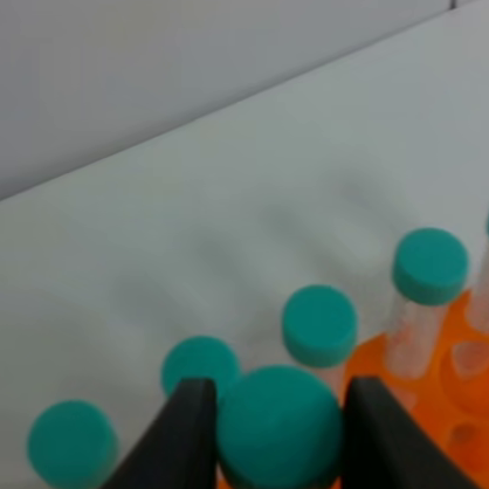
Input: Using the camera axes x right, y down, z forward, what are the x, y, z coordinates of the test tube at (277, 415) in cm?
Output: (0.2, 2.5, 10.9)
